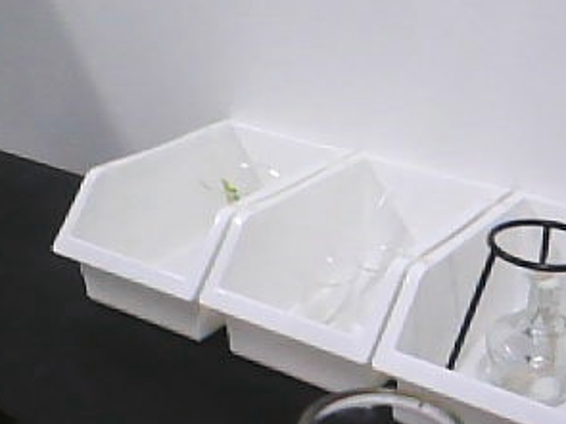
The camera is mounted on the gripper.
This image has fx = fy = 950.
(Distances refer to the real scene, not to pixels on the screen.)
**What is the distance between the spot at pixel x=505, y=75 and the spot at pixel x=547, y=336, measured point to point?**
~9.1 in

**Which is further off, the spot at pixel x=451, y=403 or the spot at pixel x=158, y=6?**
The spot at pixel x=158, y=6

**Distance from camera: which is greater, the spot at pixel x=547, y=336 or the spot at pixel x=31, y=340?**
The spot at pixel x=31, y=340

**Estimate the camera's range to the spot at pixel x=505, y=75.**
~31.0 in

**Camera distance of the spot at pixel x=227, y=117?**
~39.0 in

**distance from camera to the spot at pixel x=292, y=346?**
~28.6 in

**Length of the straight line joining the spot at pixel x=227, y=117 and the spot at pixel x=451, y=403?**
~18.0 in

